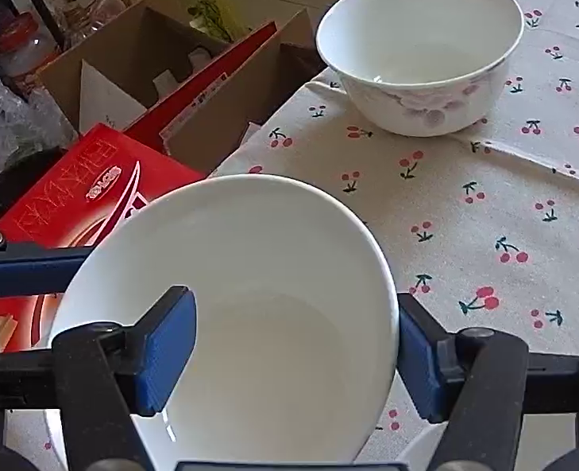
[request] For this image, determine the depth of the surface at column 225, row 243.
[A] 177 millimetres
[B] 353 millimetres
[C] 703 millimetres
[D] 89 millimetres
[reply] [A]
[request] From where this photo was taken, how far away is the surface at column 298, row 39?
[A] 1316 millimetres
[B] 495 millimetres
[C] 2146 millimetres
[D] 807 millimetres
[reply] [D]
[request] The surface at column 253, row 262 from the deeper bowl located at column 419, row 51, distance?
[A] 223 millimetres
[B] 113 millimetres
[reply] [A]
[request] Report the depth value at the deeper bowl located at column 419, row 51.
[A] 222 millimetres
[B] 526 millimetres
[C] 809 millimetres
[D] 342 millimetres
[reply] [D]
